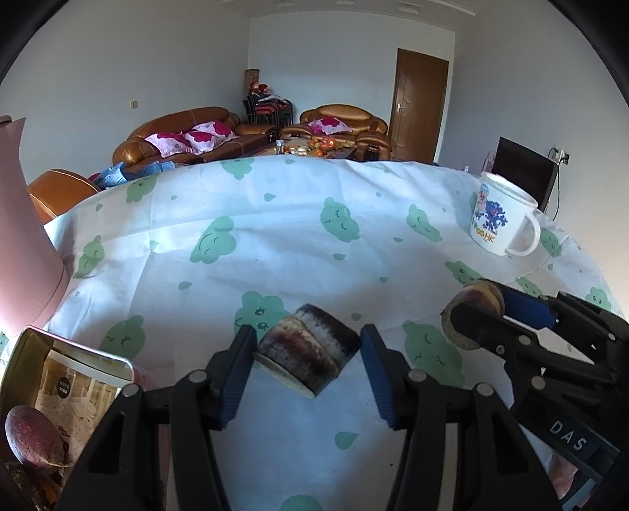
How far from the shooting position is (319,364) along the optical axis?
0.307ft

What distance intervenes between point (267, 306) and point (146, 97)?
303.6 centimetres

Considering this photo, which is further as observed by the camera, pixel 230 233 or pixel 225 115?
pixel 225 115

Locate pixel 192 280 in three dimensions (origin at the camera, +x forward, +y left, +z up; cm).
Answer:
(20.4, 10.7, -1.0)

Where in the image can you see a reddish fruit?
[33, 436]

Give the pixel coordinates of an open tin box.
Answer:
(59, 377)

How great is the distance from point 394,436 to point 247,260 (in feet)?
0.631

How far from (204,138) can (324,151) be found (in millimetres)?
1320

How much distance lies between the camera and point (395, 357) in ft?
0.292

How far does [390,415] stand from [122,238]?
0.306m

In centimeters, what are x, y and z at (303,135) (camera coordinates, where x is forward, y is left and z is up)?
(285.1, 6.0, 177.0)

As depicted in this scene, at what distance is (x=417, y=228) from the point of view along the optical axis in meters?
0.296

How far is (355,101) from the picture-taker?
126.31 inches

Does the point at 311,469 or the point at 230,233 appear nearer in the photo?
the point at 311,469

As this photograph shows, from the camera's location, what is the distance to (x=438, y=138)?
127.50 inches

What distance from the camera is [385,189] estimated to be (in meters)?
0.305

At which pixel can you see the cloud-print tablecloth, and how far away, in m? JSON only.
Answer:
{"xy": [274, 244], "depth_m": 0.245}

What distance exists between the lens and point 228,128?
2585 mm

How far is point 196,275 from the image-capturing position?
0.684 feet

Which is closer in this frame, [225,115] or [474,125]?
[474,125]
